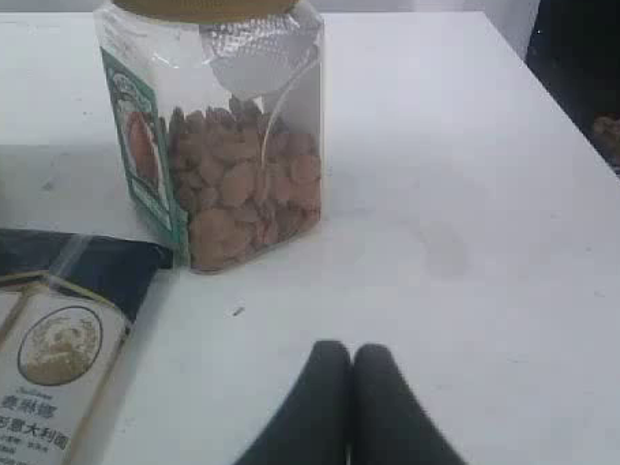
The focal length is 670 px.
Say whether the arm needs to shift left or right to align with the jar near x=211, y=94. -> Left.
